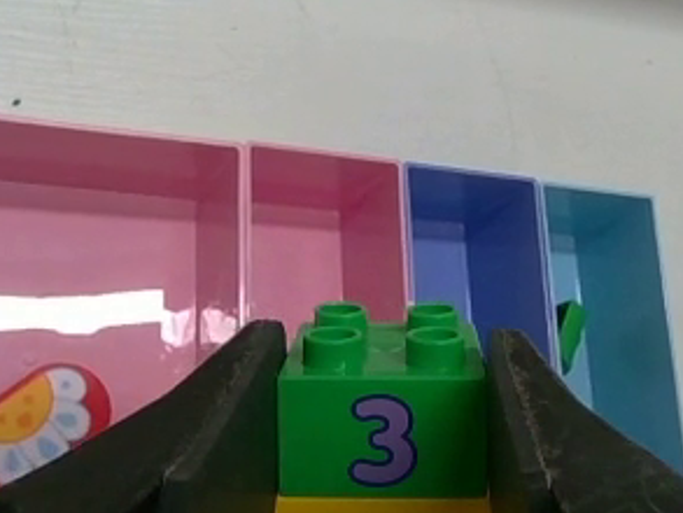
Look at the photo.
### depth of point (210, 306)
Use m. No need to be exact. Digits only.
0.42

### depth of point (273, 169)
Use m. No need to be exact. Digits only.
0.42

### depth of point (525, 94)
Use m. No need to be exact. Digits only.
0.56

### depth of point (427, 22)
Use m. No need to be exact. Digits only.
0.54

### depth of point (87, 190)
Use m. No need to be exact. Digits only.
0.43

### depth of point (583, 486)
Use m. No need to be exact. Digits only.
0.08

